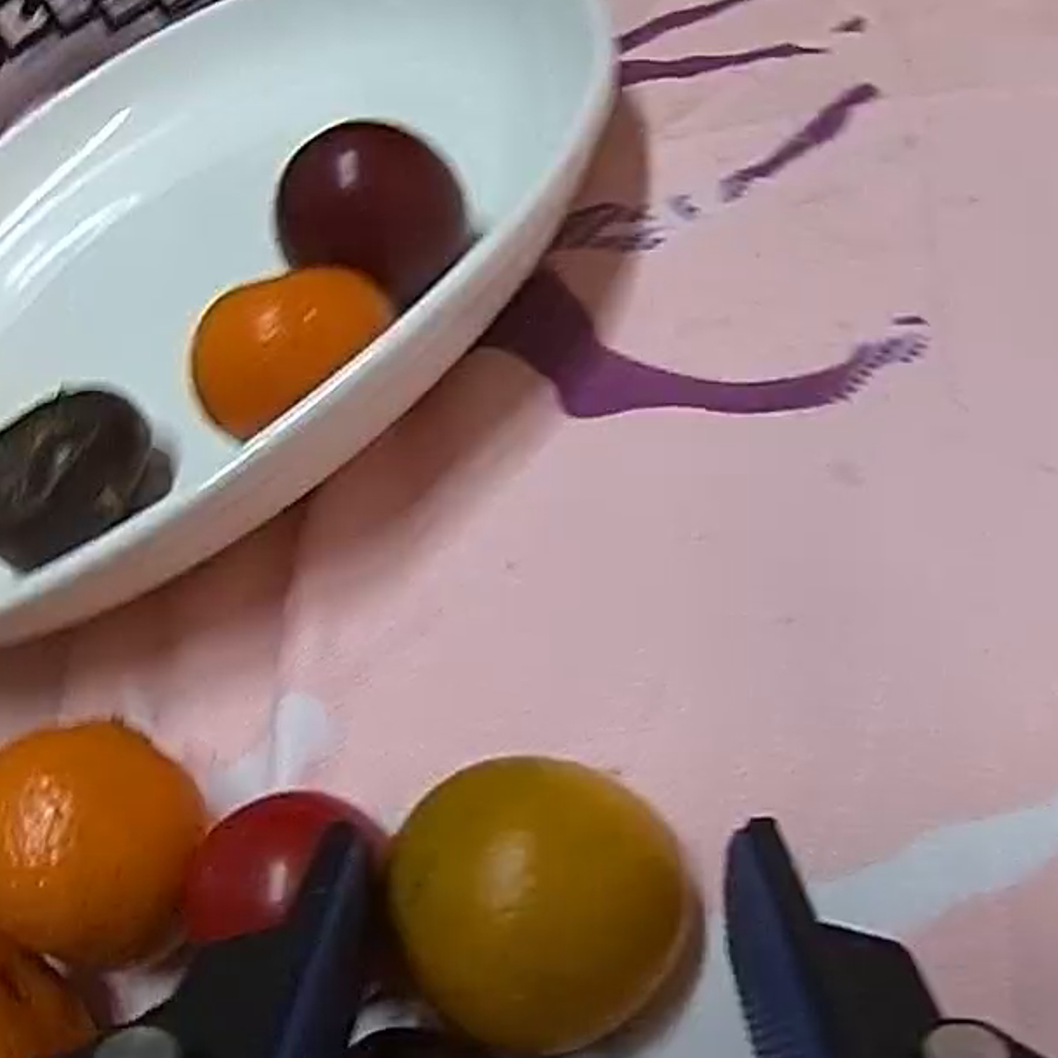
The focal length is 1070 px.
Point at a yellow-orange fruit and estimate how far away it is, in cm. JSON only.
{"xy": [537, 902], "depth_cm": 11.3}
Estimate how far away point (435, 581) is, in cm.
18.3
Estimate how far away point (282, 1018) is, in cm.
8.5
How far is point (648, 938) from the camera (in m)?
0.117
